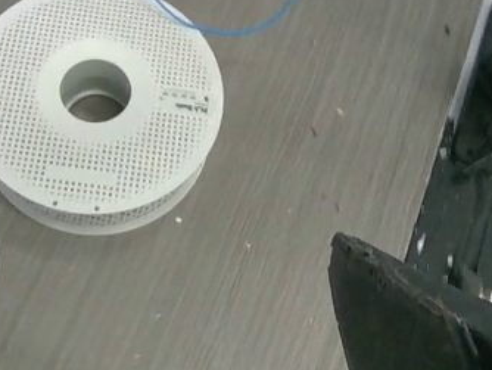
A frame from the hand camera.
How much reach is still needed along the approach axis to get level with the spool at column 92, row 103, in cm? Around 29.4 centimeters.
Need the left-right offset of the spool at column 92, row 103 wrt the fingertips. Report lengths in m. Left: 0.067 meters.
